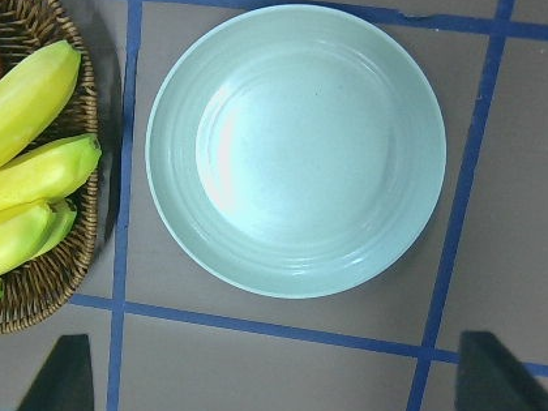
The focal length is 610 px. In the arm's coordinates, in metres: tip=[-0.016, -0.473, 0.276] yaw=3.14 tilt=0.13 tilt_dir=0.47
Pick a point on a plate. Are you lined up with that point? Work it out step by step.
Plate: pixel (295, 146)
Spot straight below the gripper: (299, 151)
Offset right in the image ≈ -0.003 m
Offset up in the image ≈ 0.003 m
Image right, in the arm's axes = (cos(yaw), sin(yaw)) = (cos(3.14), sin(3.14)) = (-1.000, 0.002)
Image up, in the arm's axes = (-sin(yaw), cos(yaw)) = (-0.002, -1.000)
Move = offset right × image right + offset up × image up = -0.003 × (-1.000, 0.002) + 0.003 × (-0.002, -1.000) = (0.003, -0.003) m
Goal = tip + move = (-0.016, -0.473) + (0.003, -0.003) = (-0.013, -0.476) m
Distance to move = √(0.003² + (-0.003)²) = 0.004 m
Lined up (within 0.02 m)? 0.004 < 0.02, so yes
